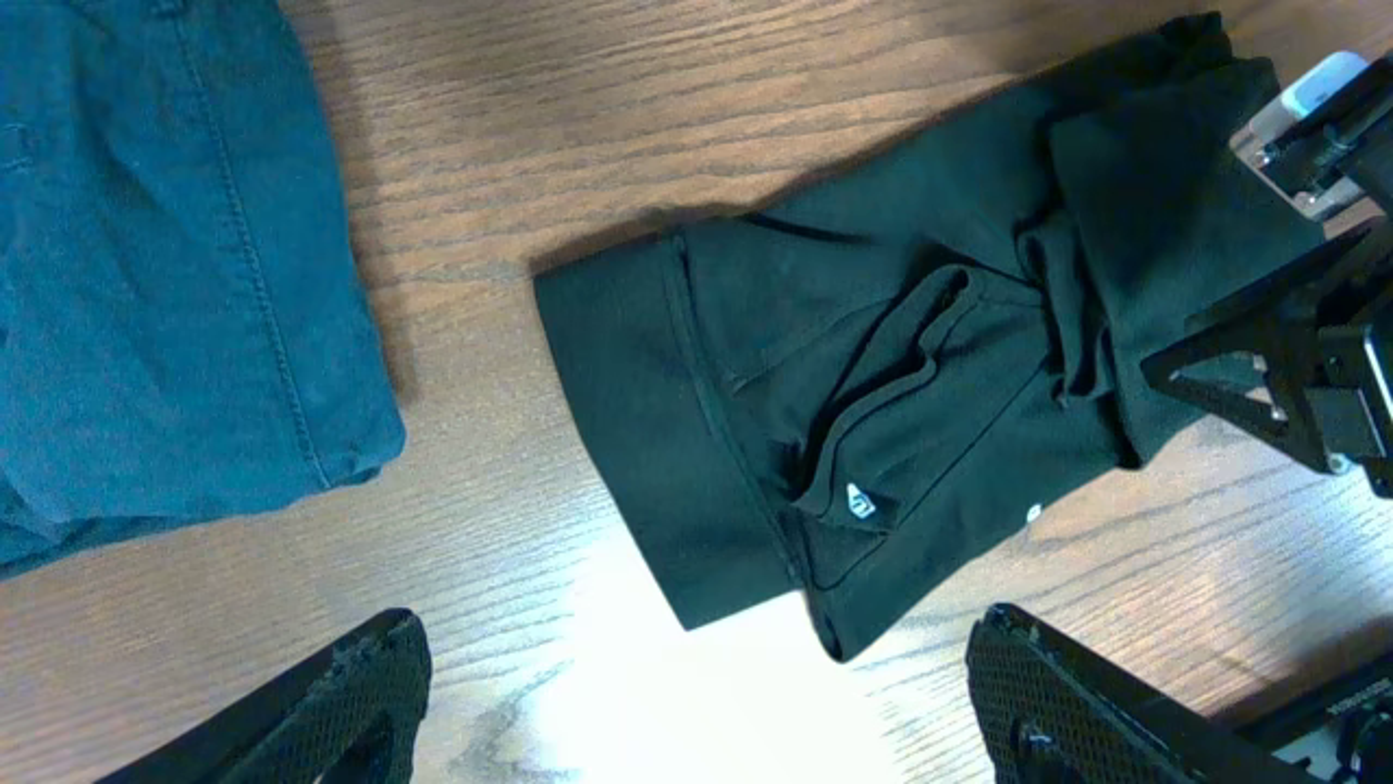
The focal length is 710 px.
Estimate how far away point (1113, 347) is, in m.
0.364
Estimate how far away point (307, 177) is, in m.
0.270
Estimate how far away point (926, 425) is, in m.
0.355
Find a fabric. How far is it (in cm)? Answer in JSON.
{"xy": [849, 358], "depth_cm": 35.2}
